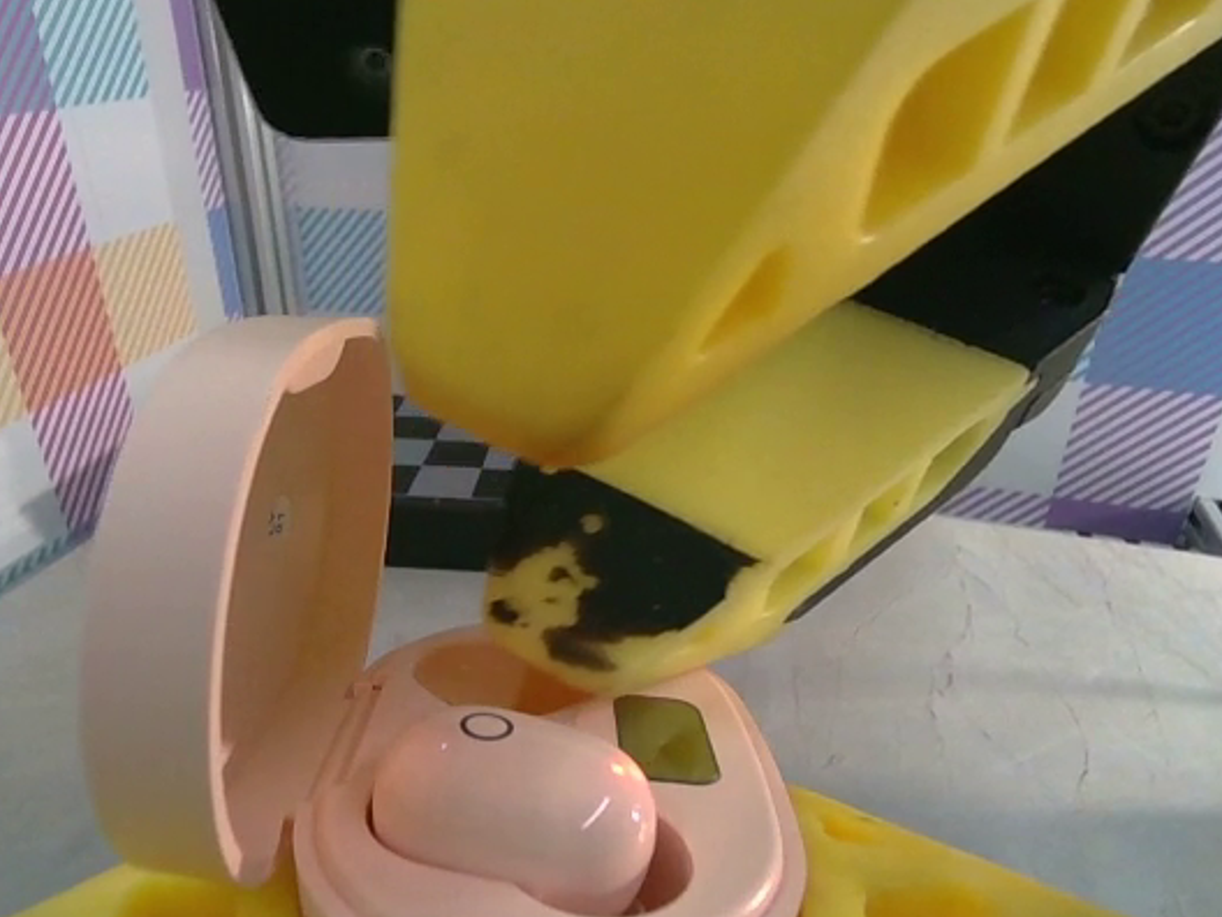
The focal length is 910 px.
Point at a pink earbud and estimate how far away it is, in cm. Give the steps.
Pixel: (524, 802)
Opposite edges: (384, 758), (652, 846)
Apparent span = sqrt((652 - 384)**2 + (846 - 758)**2) = 282 px
True span ~ 2.0 cm
Distance = focal length * true span / apparent span = 910 * 2.0 / 282 = 6.5 cm
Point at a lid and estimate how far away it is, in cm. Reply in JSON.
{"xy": [190, 640], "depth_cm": 5.3}
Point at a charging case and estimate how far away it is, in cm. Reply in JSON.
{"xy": [241, 721], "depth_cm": 7.7}
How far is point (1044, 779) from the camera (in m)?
0.405
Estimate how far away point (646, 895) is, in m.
0.066
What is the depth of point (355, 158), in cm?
72.9
